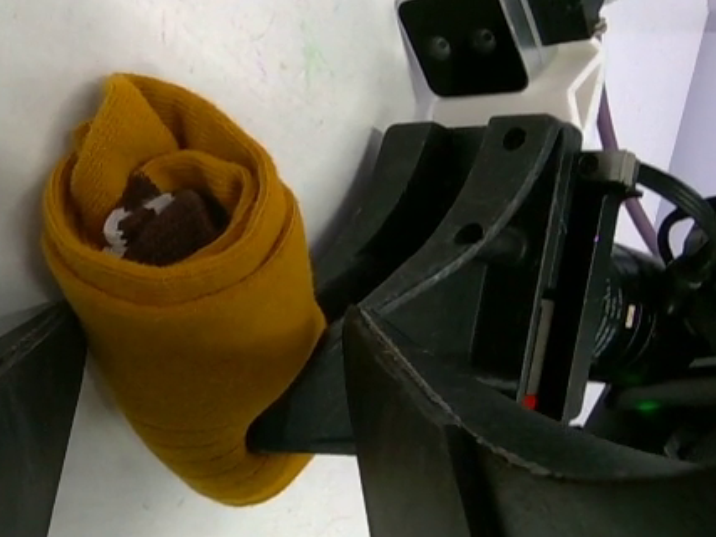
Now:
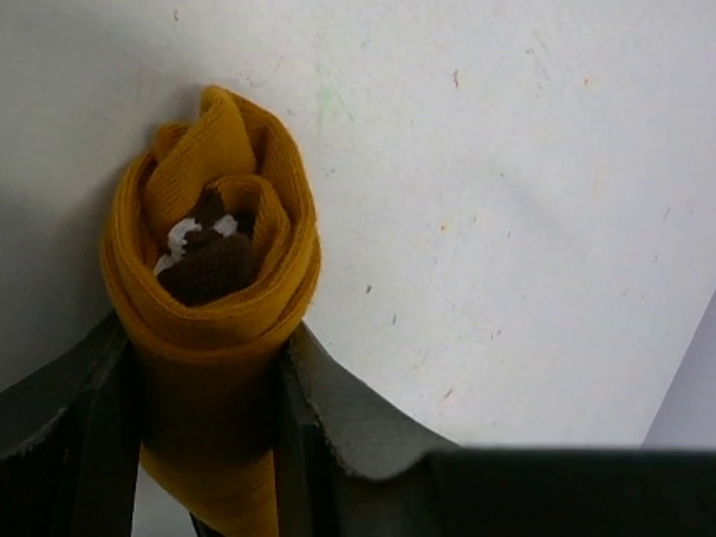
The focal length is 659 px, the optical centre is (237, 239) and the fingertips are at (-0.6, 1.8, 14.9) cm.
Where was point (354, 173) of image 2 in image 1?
[339, 124]
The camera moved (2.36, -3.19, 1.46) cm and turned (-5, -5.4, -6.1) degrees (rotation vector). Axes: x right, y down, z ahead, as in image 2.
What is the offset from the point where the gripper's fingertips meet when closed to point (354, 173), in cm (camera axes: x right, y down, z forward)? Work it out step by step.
Same point in image 1: (339, 124)
Lens distortion: small
Without the rotation = (339, 124) rotated by (5, 5.4, 6.1) degrees = (422, 76)
Shift in y = 76 - 173 = -97 px
Pixels from centre = 76 - 239 = -163 px
Depth = (focal length × move down - pixels from centre × move ahead) / shift = (659 × (-3.19) - (-163) × 1.46) / (-97) = (-2102.21 - (-237.98)) / (-97) = -1864.23 / (-97) = 19.2 cm
Right of the camera = (x - centre x) × depth / focal length = (354 - 237) × 19.2 / 659 = 3.4 cm
Down from the camera = (y - centre y) × depth / focal length = (173 - 239) × 19.2 / 659 = -1.9 cm
Offset = (right, down, depth) - fingertips = (3.4, -1.9, 19.2) - (-0.6, 1.8, 14.9) = (4.0, -3.7, 4.3) cm
Would closing now pinch that exact spot? no
